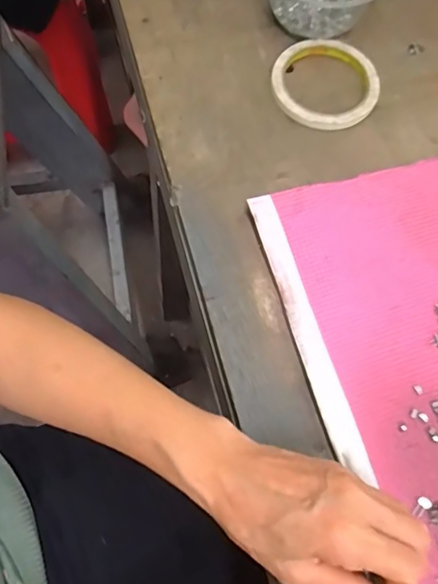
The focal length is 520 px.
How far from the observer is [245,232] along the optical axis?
431 millimetres

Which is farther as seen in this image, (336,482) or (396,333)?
(396,333)

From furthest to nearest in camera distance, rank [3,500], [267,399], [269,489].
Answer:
[3,500] > [267,399] > [269,489]

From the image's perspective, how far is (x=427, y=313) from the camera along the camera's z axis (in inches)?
16.24

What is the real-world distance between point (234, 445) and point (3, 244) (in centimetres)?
40.5

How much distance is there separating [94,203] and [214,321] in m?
0.80

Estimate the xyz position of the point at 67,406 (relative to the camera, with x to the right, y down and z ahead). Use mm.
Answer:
(-99, 75, 332)

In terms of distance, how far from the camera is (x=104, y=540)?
49.9 cm

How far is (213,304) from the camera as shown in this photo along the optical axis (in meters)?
0.41

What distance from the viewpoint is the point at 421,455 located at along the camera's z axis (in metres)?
0.38

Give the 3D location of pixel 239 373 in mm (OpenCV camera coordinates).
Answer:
(15, 61, 395)

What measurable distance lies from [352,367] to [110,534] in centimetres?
29.3

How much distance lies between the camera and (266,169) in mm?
456

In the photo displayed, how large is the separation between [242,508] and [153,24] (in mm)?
445

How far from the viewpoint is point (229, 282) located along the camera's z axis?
1.378 feet

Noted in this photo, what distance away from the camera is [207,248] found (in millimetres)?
428

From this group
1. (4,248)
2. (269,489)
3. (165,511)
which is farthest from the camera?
(4,248)

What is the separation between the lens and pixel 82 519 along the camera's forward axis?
506 mm

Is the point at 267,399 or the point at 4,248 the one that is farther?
the point at 4,248

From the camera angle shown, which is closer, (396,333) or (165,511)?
(396,333)

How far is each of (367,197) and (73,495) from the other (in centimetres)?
40.1

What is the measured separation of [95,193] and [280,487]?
90.5 centimetres

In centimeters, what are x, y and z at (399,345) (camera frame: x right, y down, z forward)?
(13.5, 4.0, 40.4)
